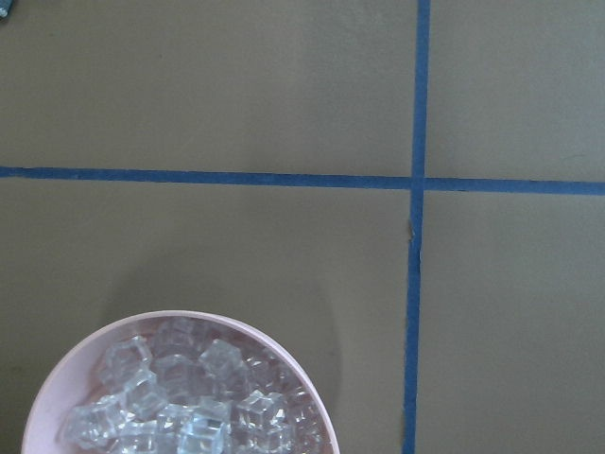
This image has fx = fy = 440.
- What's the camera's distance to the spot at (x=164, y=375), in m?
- 0.306 m
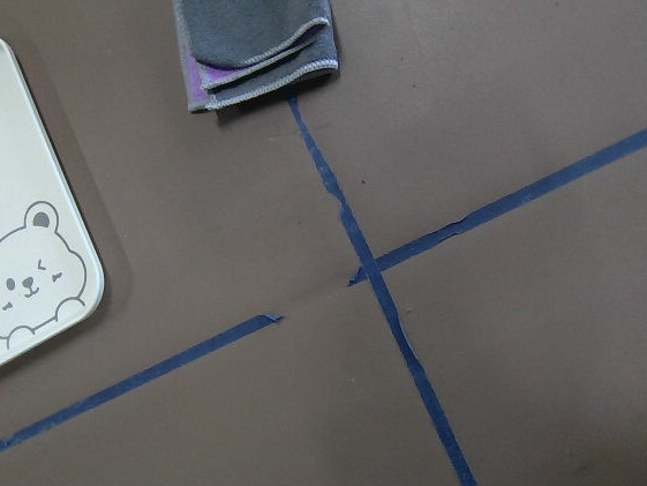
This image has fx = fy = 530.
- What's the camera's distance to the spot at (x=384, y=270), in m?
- 0.368 m
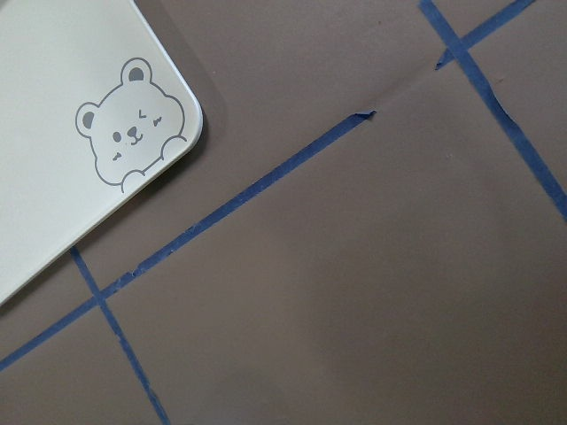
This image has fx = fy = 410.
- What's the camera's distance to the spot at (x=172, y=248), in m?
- 0.387 m
